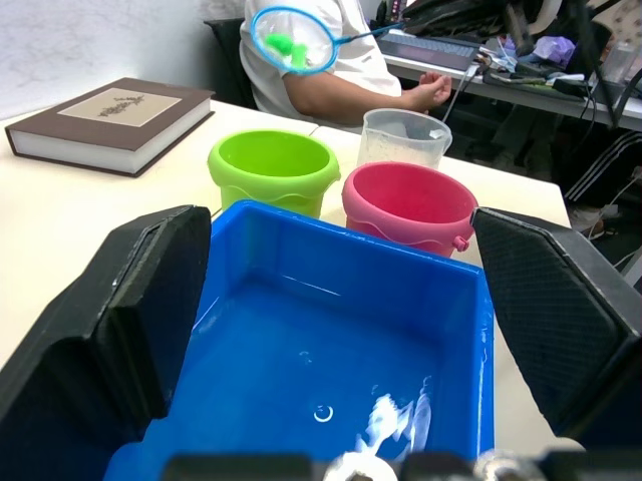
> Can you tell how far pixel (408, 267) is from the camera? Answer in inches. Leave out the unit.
10.6
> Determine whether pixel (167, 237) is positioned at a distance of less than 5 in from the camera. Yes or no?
Yes.
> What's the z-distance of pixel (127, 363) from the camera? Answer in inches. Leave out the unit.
2.4
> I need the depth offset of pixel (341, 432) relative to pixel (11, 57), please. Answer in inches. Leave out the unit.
-12.8
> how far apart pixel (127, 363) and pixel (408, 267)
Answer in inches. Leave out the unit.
9.0
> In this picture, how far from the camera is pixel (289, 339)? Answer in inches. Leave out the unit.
11.1
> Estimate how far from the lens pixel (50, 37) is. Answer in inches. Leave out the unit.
23.3
